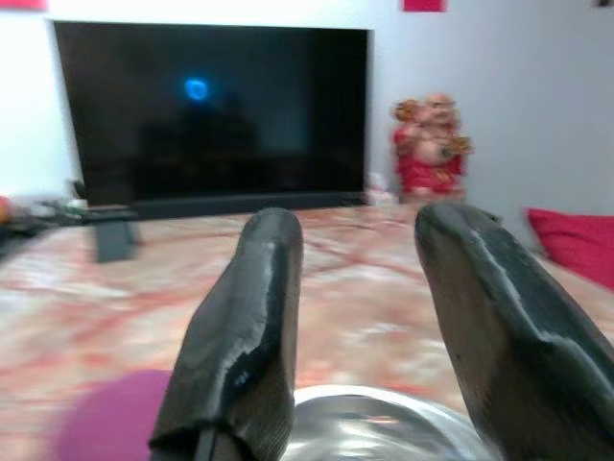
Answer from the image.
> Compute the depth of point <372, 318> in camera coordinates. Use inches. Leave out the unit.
16.9
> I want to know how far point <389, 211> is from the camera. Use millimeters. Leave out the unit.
884
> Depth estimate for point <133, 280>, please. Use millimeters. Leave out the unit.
548
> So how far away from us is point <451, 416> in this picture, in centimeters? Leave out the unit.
24.0
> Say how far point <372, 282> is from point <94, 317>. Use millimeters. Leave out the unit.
348
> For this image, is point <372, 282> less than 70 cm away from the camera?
yep
